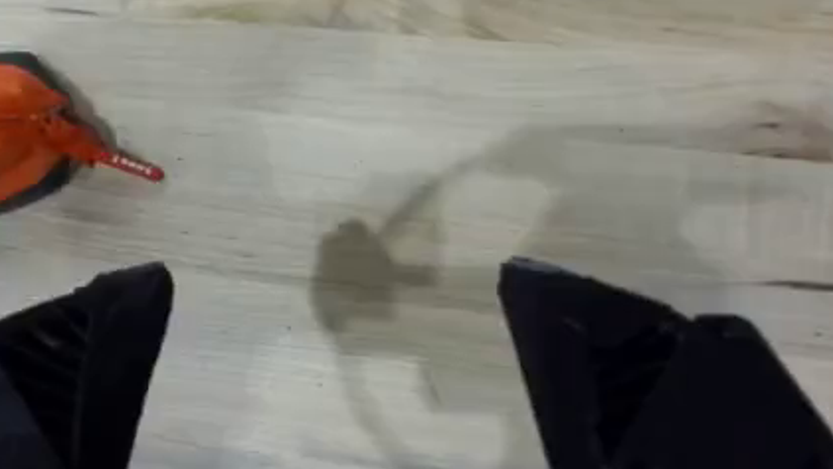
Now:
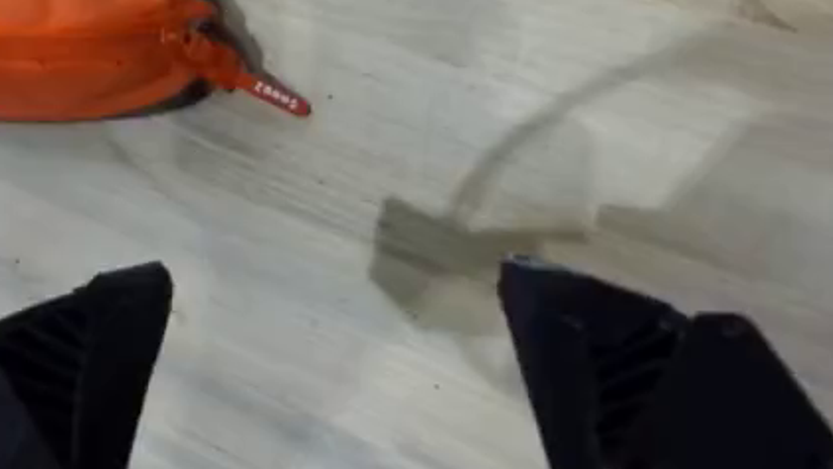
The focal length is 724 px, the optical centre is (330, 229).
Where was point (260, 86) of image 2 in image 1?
[117, 158]
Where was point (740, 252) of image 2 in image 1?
[520, 207]
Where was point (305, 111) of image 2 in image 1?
[159, 175]
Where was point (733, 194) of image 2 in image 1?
[503, 165]
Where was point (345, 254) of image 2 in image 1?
[222, 291]
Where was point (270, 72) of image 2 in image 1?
[122, 148]
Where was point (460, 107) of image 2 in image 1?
[287, 145]
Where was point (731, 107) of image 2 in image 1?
[484, 102]
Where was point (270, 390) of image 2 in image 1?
[173, 436]
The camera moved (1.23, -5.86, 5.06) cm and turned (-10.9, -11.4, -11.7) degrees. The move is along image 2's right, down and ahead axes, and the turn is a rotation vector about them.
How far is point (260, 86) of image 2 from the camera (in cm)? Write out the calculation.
In image 1: (117, 158)
Lens distortion: small
Corrected for the turn = (117, 158) rotated by (10.9, 11.4, 11.7) degrees = (293, -8)
Shift in y = -8 - 86 = -94 px
Pixels from centre = -8 - 229 = -237 px
Depth = (focal length * move down - pixels from centre * move ahead) / shift = (724 * (-5.86) - (-237) * 5.06) / (-94) = (-4242.64 - (-1199.22)) / (-94) = -3043.42 / (-94) = 32.4 cm
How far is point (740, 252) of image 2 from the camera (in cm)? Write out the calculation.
In image 1: (520, 207)
Lens distortion: small
Corrected for the turn = (520, 207) rotated by (10.9, 11.4, 11.7) degrees = (705, 119)
Shift in y = 119 - 252 = -133 px
Pixels from centre = 119 - 229 = -110 px
Depth = (focal length * move down - pixels from centre * move ahead) / shift = (724 * (-5.86) - (-110) * 5.06) / (-133) = (-4242.64 - (-556.6)) / (-133) = -3686.04 / (-133) = 27.7 cm
